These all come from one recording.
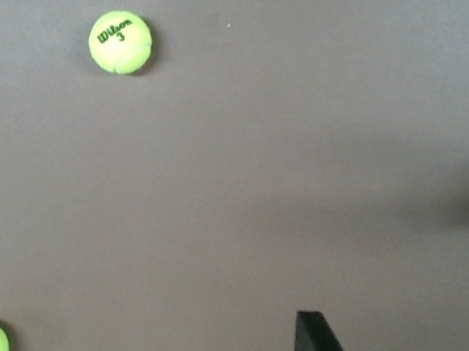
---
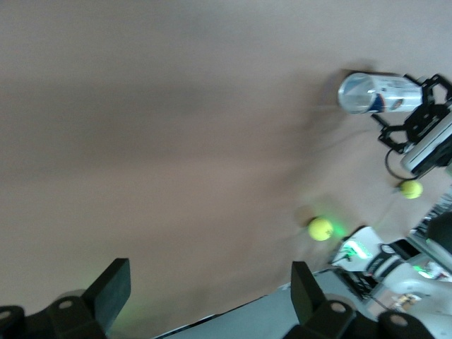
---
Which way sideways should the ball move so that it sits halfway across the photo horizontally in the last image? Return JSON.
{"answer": "left"}
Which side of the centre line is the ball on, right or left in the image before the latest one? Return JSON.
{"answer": "left"}
